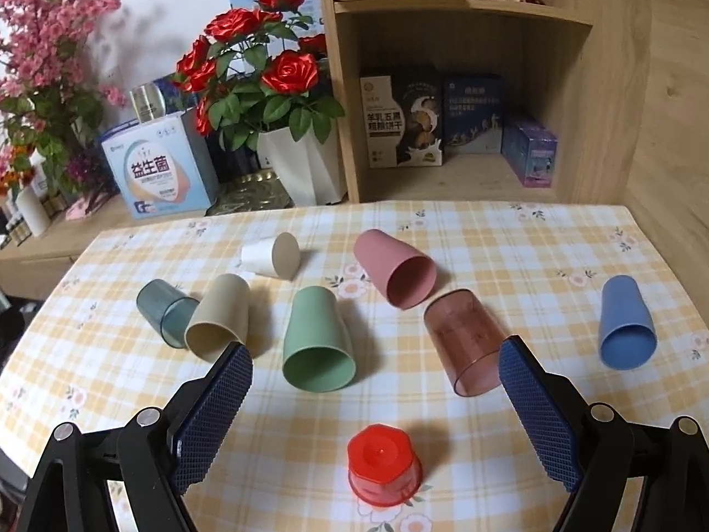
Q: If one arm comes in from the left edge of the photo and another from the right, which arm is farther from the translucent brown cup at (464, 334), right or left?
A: left
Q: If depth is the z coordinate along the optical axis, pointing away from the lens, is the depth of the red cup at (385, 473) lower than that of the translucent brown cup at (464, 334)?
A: yes
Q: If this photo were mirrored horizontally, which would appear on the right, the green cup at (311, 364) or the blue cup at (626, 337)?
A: the green cup
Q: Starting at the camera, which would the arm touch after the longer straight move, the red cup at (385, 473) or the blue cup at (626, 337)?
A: the blue cup
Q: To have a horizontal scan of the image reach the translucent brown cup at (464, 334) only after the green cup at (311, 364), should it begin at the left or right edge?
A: left
